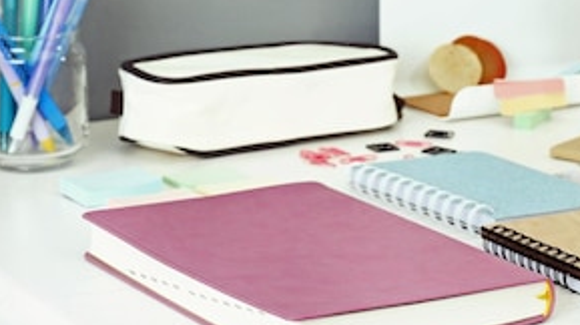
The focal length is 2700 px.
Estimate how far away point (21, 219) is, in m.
1.28
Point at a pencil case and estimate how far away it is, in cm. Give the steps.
Position in the image: (255, 95)
Edges: (121, 109), (394, 85)
Size in pixels = √((394 - 121)² + (109 - 85)²) = 274 px
Physical size ≈ 14.4 cm
Depth = focal length × physical size / size in pixels = 2700 × 14.4 / 274 = 141.9 cm
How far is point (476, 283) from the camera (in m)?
1.15
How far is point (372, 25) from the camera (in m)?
1.58
